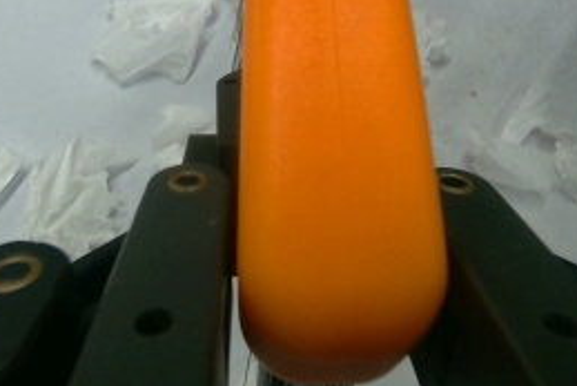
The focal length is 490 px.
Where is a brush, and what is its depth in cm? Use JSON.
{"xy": [335, 132], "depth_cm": 7.1}
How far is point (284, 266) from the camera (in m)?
0.07
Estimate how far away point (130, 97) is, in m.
0.23
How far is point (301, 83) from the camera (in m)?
0.07
